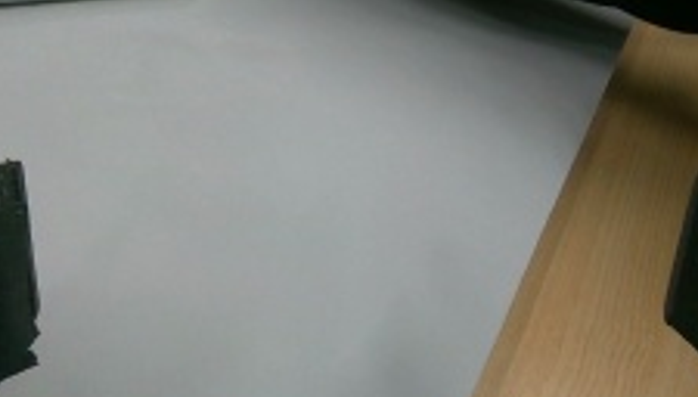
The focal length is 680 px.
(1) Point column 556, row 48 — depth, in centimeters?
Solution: 31.9 cm
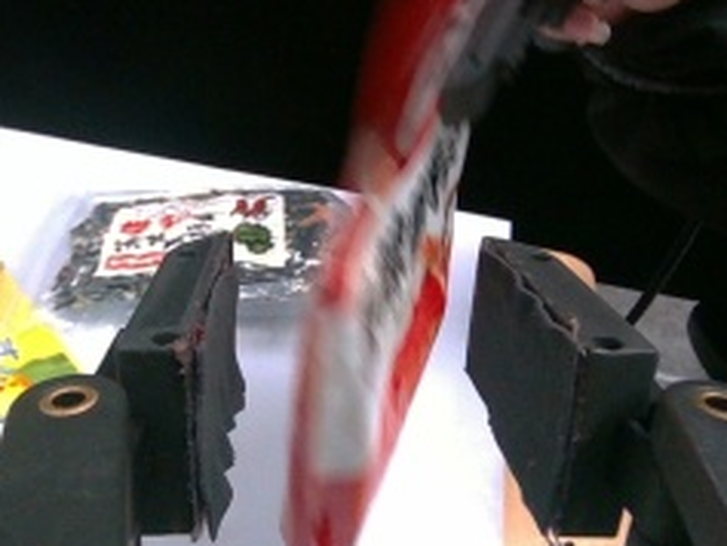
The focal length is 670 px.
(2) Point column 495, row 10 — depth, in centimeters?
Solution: 19.3 cm
